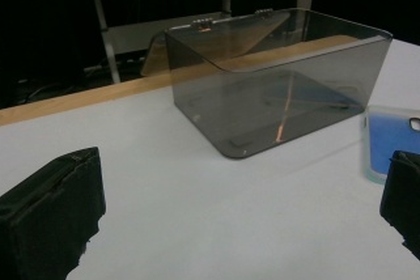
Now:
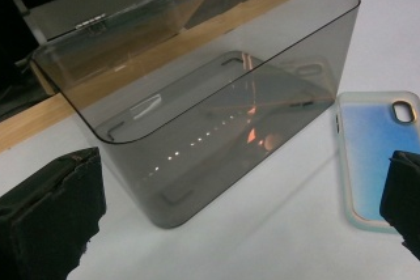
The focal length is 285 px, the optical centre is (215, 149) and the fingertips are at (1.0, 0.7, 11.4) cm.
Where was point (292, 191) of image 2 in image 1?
[325, 155]
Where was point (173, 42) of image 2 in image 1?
[239, 60]
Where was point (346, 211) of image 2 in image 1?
[365, 170]
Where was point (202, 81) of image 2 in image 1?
[262, 85]
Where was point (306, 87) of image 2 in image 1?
[344, 99]
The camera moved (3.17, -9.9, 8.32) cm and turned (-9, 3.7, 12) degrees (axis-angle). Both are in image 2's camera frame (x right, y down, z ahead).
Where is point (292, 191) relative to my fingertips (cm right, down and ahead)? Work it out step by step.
In image 1: (325, 155)
Lens distortion: small
Corrected for the turn = (325, 155) rotated by (9, -3.7, -12) degrees = (300, 90)
Disparity in y = 90 − 191 = -101 px
Pixels from centre = 90 − 149 = -59 px
Depth = (focal length × move down − pixels from centre × move ahead) / disparity = (285 × (-9.9) − (-59) × 8.32) / (-101) = (-2821.5 − (-490.88)) / (-101) = -2330.62 / (-101) = 23.1 cm
Right of the camera = (x − centre x) × depth / focal length = (292 − 215) × 23.1 / 285 = 6.2 cm
Down from the camera = (y − centre y) × depth / focal length = (191 − 149) × 23.1 / 285 = 3.4 cm
From the fingertips = (right, down, depth) − fingertips = (6.2, 3.4, 23.1) − (1.0, 0.7, 11.4) = (5.2, 2.7, 11.7) cm
Would the fingertips close on that exact spot? no
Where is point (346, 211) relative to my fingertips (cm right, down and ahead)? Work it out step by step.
In image 1: (365, 170)
Lens distortion: small
Corrected for the turn = (365, 170) rotated by (9, -3.7, -12) degrees = (340, 96)
Disparity in y = 96 − 211 = -115 px
Pixels from centre = 96 − 149 = -53 px
Depth = (focal length × move down − pixels from centre × move ahead) / disparity = (285 × (-9.9) − (-53) × 8.32) / (-115) = (-2821.5 − (-440.96)) / (-115) = -2380.54 / (-115) = 20.7 cm
Right of the camera = (x − centre x) × depth / focal length = (346 − 215) × 20.7 / 285 = 9.5 cm
Down from the camera = (y − centre y) × depth / focal length = (211 − 149) × 20.7 / 285 = 4.5 cm
From the fingertips = (right, down, depth) − fingertips = (9.5, 4.5, 20.7) − (1.0, 0.7, 11.4) = (8.5, 3.8, 9.3) cm
Would the fingertips close on that exact spot? no
